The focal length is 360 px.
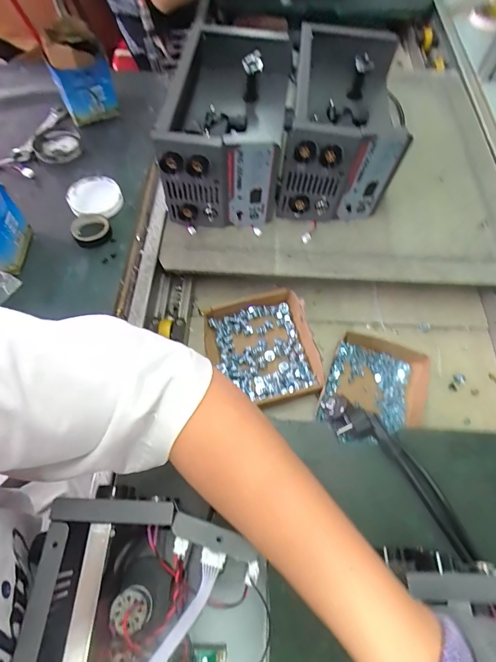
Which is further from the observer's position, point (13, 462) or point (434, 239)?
point (434, 239)

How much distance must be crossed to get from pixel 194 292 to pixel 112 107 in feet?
1.373

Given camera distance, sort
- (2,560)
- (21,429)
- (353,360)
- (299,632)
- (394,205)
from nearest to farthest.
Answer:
(21,429) < (2,560) < (299,632) < (353,360) < (394,205)

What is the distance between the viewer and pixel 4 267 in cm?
52.6

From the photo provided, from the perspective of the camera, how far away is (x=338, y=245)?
1.914 ft

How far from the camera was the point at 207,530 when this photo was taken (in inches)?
10.37

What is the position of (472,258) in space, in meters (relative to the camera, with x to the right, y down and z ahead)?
(0.361, -0.116, 0.584)

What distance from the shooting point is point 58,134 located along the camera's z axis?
0.675 meters

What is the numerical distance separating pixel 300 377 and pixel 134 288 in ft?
0.929

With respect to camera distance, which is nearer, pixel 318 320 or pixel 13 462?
pixel 13 462

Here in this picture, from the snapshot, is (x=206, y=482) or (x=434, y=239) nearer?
(x=206, y=482)

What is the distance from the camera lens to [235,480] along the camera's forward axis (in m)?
0.240

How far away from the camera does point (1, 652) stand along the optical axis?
0.713ft

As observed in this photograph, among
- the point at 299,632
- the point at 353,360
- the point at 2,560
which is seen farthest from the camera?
the point at 353,360

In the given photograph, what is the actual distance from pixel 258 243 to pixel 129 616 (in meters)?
0.493

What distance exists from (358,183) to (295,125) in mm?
137

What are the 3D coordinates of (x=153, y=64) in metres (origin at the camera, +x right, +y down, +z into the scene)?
(-0.223, -0.628, 0.859)

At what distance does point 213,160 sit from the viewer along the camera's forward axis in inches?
19.20

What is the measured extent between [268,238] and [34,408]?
471 millimetres

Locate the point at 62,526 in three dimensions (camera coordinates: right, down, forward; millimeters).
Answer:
(-134, 141, 263)

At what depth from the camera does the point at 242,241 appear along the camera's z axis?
595mm

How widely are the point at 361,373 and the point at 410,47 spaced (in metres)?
0.968

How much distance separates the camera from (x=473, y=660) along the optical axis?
17.7cm
